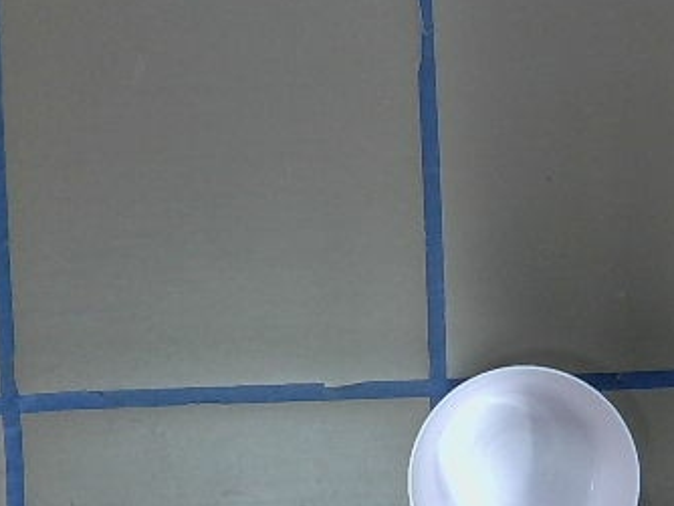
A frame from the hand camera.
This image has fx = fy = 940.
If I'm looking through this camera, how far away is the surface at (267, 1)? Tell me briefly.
In this image, the depth of the surface at (267, 1) is roughly 0.543 m.
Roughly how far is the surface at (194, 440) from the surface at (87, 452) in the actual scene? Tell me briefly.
The straight-line distance between the surface at (194, 440) and the surface at (87, 452) is 0.061 m.
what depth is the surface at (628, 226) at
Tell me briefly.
Along the camera's viewing axis, the surface at (628, 226) is 0.509 m out.
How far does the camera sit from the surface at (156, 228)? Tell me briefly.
From where the picture was taken, the surface at (156, 228) is about 0.544 m away.
